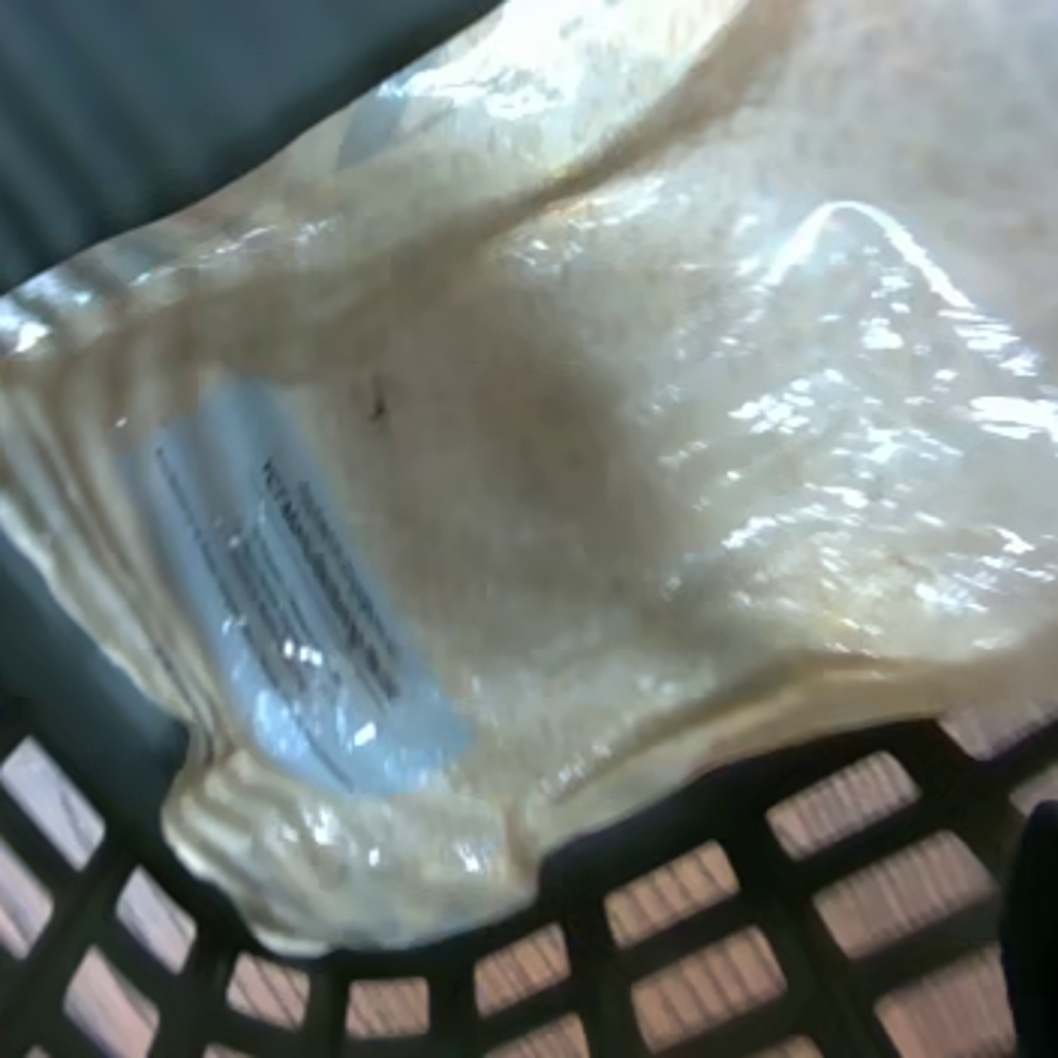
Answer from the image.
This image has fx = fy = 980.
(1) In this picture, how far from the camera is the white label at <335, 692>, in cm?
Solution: 17.5 centimetres.
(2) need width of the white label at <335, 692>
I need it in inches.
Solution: I'd estimate 1.3 inches.
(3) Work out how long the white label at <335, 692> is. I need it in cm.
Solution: Best guess, 7.7 centimetres.
